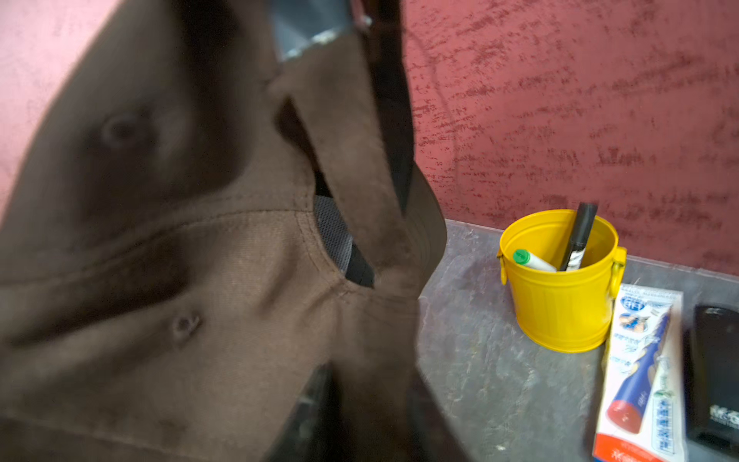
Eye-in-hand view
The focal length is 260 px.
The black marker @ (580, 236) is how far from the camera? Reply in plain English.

The camera is 26.1 centimetres from the black marker @ (580, 236).

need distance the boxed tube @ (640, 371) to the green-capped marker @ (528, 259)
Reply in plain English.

Roughly 13.2 centimetres in a straight line.

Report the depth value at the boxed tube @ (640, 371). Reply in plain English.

The boxed tube @ (640, 371) sits about 23.5 centimetres away.

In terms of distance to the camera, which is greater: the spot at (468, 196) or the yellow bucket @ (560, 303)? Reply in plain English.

The spot at (468, 196).

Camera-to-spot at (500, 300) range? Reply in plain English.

36.8 centimetres or so.

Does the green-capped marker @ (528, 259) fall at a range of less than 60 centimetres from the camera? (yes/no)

Yes.

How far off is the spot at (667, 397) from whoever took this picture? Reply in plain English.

I'd say 21.6 centimetres.

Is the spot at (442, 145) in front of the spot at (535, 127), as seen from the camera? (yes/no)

No.

